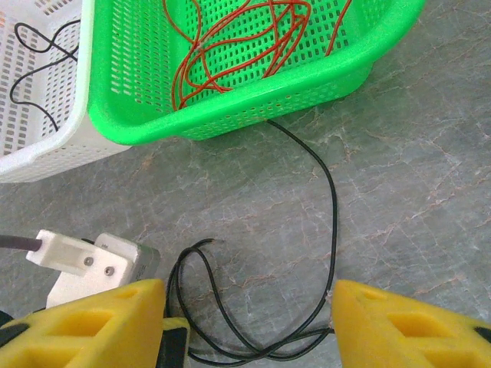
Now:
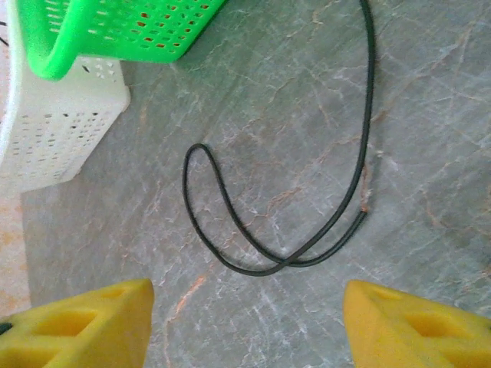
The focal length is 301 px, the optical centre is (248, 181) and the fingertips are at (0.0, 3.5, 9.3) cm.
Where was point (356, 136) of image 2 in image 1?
[320, 257]
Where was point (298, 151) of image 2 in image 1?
[279, 251]
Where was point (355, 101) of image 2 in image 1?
[325, 236]
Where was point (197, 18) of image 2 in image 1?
[229, 124]
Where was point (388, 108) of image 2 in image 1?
[343, 249]
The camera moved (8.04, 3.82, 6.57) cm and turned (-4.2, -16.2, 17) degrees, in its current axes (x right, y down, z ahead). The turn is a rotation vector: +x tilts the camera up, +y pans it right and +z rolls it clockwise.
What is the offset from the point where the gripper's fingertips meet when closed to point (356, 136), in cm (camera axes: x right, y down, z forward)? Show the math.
In image 1: (320, 257)
Lens distortion: small
With the camera's turn undone = (320, 257) rotated by (4.2, 16.2, -17) degrees = (435, 202)
Disparity in x = 435 − 356 = 79 px
Pixels from centre = 435 − 248 = 187 px
Depth = (focal length × move right − pixels from centre × move ahead) ÷ disparity = (301 × 8.04 − 187 × 6.57) ÷ 79 = (2420.04 − 1228.59) ÷ 79 = 1191.45 ÷ 79 = 15.1 cm
Right of the camera = (x − centre x) × depth ÷ focal length = (356 − 248) × 15.1 ÷ 301 = 5.4 cm
Down from the camera = (y − centre y) × depth ÷ focal length = (136 − 181) × 15.1 ÷ 301 = -2.3 cm
Offset = (right, down, depth) − fingertips = (5.4, -2.3, 15.1) − (0.0, 3.5, 9.3) = (5.4, -5.8, 5.8) cm
Between the fingers? no
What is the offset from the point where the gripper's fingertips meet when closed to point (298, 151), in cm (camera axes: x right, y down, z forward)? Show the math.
In image 1: (279, 251)
Lens distortion: small
With the camera's turn undone = (279, 251) rotated by (4.2, 16.2, -17) degrees = (386, 207)
Disparity in x = 386 − 298 = 88 px
Pixels from centre = 386 − 248 = 138 px
Depth = (focal length × move right − pixels from centre × move ahead) ÷ disparity = (301 × 8.04 − 138 × 6.57) ÷ 88 = (2420.04 − 906.66) ÷ 88 = 1513.38 ÷ 88 = 17.2 cm
Right of the camera = (x − centre x) × depth ÷ focal length = (298 − 248) × 17.2 ÷ 301 = 2.9 cm
Down from the camera = (y − centre y) × depth ÷ focal length = (151 − 181) × 17.2 ÷ 301 = -1.7 cm
Offset = (right, down, depth) − fingertips = (2.9, -1.7, 17.2) − (0.0, 3.5, 9.3) = (2.9, -5.2, 7.9) cm
Between the fingers? no
